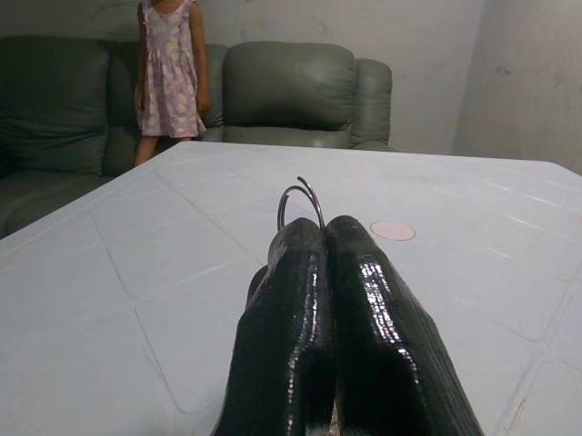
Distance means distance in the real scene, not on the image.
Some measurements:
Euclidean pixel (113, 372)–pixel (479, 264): 12.1 in
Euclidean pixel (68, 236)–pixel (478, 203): 19.1 in
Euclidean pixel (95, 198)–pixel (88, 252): 5.8 in
